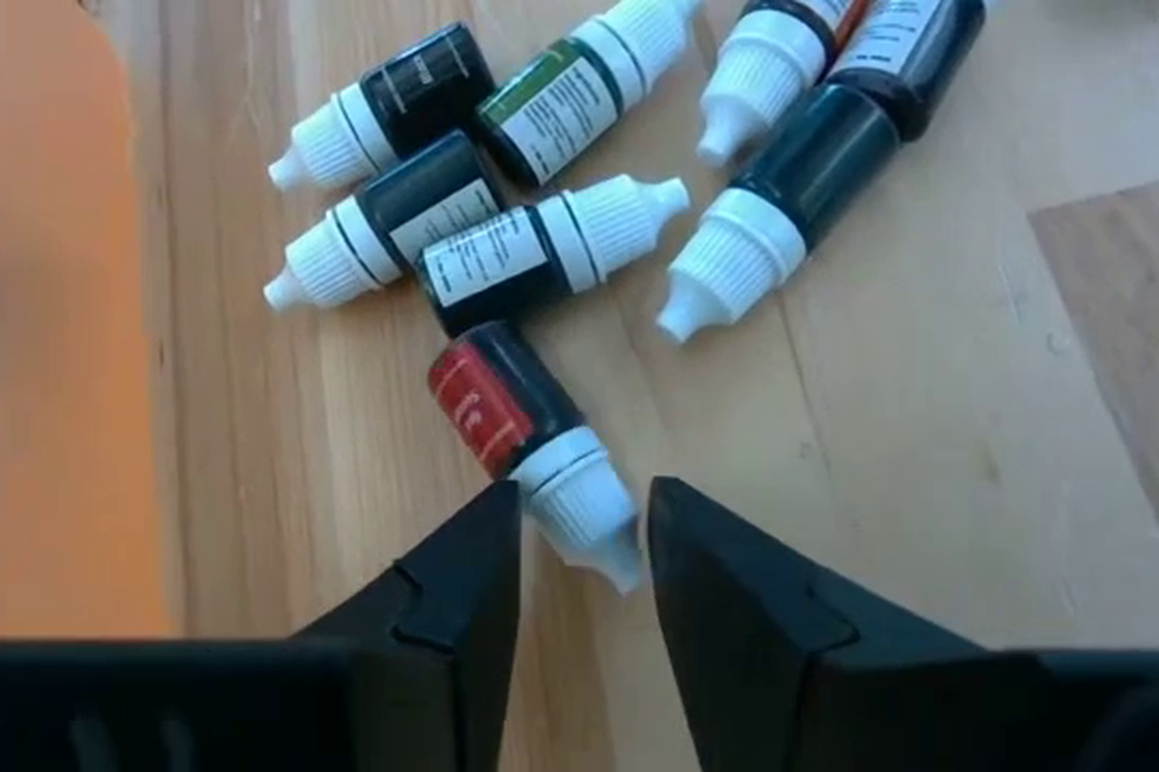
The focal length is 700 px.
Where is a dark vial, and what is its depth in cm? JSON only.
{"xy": [911, 46], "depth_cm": 11.0}
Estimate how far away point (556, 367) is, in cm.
12.9
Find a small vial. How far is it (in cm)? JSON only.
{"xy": [509, 408], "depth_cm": 11.0}
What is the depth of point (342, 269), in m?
0.128
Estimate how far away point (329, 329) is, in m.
0.141
